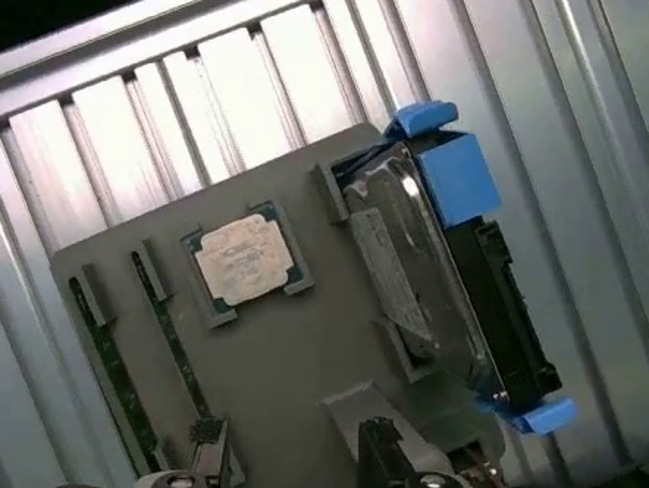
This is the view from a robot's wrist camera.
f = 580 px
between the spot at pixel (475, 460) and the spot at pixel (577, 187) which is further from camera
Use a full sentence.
Comparing how far the spot at pixel (475, 460) and the spot at pixel (577, 187) are from the camera, the farther is the spot at pixel (577, 187).

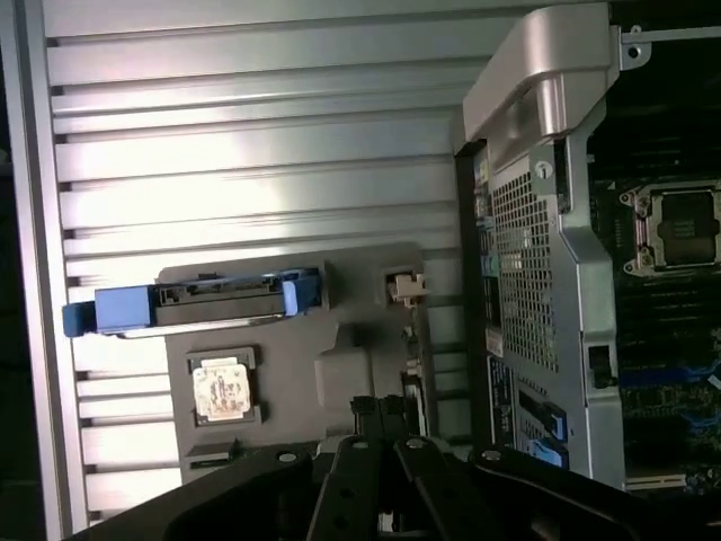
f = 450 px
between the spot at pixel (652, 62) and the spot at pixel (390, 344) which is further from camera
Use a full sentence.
Comparing how far the spot at pixel (652, 62) and the spot at pixel (390, 344) are from the camera, the farther is the spot at pixel (390, 344).

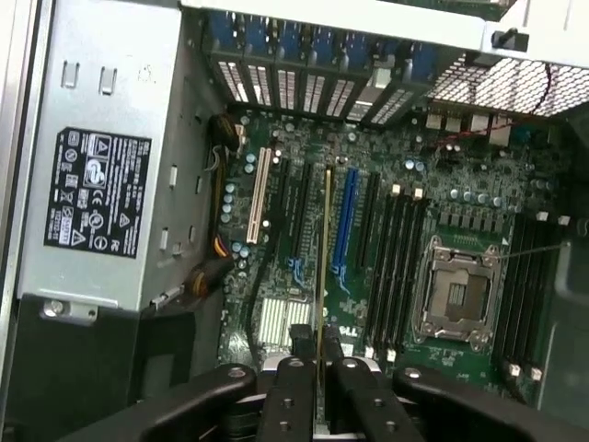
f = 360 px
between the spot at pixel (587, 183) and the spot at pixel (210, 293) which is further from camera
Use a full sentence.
Comparing how far the spot at pixel (587, 183) and the spot at pixel (210, 293) are from the camera, the farther is the spot at pixel (587, 183).

